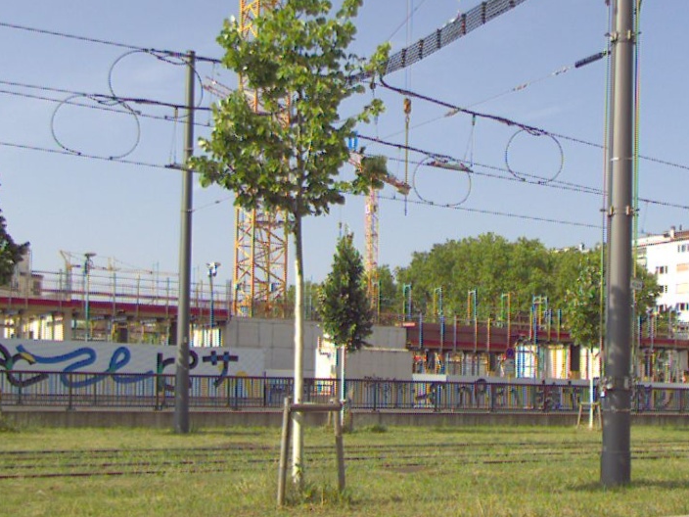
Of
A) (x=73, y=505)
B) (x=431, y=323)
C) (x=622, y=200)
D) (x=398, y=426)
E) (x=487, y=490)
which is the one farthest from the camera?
(x=431, y=323)

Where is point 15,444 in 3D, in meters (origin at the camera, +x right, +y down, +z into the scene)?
(-6.21, 3.34, 17.85)

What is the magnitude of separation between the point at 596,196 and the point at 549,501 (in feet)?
14.5

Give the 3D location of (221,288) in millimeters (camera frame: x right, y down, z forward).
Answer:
(-6149, 1455, 48191)

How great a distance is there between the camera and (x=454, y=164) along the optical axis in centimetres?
1923

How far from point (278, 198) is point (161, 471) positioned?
5414mm

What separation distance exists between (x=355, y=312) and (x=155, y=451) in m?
12.1

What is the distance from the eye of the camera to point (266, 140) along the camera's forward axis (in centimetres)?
1024

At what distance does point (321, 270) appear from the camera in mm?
28010

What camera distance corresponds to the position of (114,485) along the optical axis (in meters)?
12.1

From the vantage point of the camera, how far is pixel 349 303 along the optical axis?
2800 centimetres

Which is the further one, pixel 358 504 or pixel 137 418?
pixel 137 418

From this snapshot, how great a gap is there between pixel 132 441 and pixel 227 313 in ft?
94.8

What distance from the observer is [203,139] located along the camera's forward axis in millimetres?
9868

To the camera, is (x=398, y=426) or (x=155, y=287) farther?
(x=155, y=287)

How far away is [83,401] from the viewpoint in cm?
3156

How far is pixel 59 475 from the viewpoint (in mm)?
12818

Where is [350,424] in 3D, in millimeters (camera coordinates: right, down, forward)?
(190, 4782, 28702)

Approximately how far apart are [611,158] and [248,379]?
98.0 feet

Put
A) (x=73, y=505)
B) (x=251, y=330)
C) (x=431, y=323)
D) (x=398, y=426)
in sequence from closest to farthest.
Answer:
(x=73, y=505), (x=398, y=426), (x=251, y=330), (x=431, y=323)

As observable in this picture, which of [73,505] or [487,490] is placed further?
[487,490]

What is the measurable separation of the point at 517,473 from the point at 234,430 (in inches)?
434

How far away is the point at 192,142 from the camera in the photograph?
398 inches
